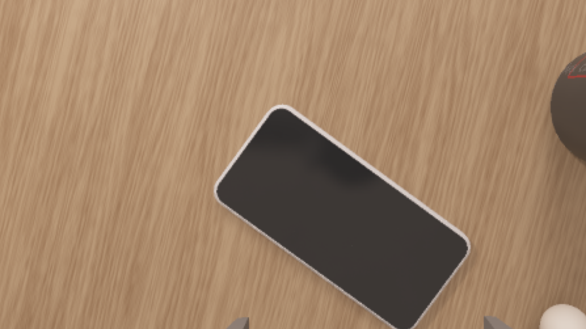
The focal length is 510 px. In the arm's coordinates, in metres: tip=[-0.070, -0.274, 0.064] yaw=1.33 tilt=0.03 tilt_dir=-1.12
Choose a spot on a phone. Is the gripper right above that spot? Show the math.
Phone: at (342, 218)
Going straight down, the gripper lands at: (356, 208)
Gap right in the image: about -0.009 m
Gap up in the image: about -0.006 m
Image right, in the arm's axes = (cos(yaw), sin(yaw)) = (cos(1.33), sin(1.33)) = (0.238, 0.971)
Image up, in the arm's axes = (-sin(yaw), cos(yaw)) = (-0.971, 0.238)
Move = gap right * image right + gap up * image up = -0.009 * (0.238, 0.971) + (-0.006) * (-0.971, 0.238) = (0.004, -0.010) m
New position = tip + move = (-0.070, -0.274) + (0.004, -0.010) = (-0.066, -0.284) m
Length of the move = sqrt(0.004^2 + (-0.010)^2) = 0.011 m
Lined up (within 0.02 m)? 0.011 < 0.02, so yes
